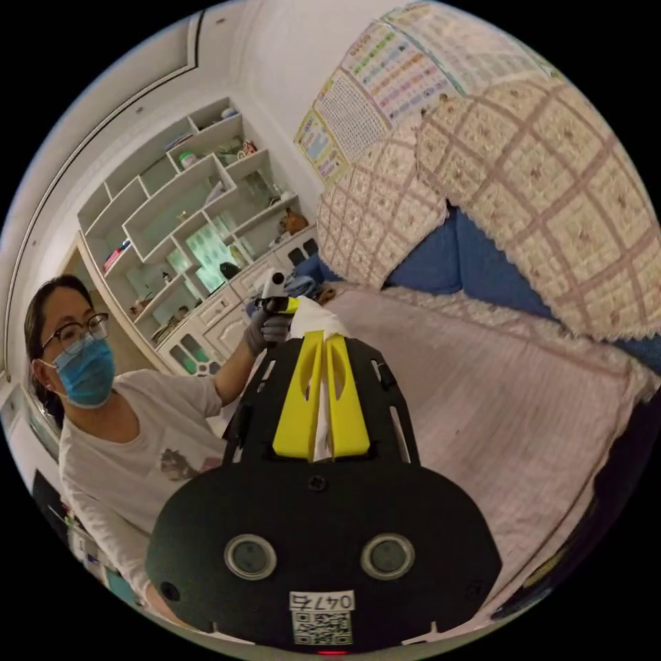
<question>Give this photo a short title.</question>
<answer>Gripper at work in a living room</answer>
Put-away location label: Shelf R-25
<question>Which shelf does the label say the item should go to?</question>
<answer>The item should go to shelf R-25.</answer>
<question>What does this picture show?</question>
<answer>It shows a wide fisheye view of a black and yellow gripper holding something white near a covered blue sofa, with a masked person to the left.</answer>
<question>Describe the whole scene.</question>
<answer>A black gripper with yellow fingers is in the foreground, holding something white in a living room. A person in glasses, a blue face mask and a white top is on the left, in front of a white shelving unit. On the right is a blue sofa draped with quilted, patterned covers, with posters on the wall above it.</answer>
<question>distance from camera to the sofa cover at pixel (480,399)?</question>
<answer>approx. 0.32 meters</answer>
